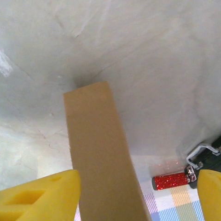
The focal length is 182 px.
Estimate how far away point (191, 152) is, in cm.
43.8
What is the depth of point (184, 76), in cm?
20.3
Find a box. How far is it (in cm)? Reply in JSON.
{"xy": [106, 156], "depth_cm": 12.9}
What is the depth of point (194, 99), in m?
0.25
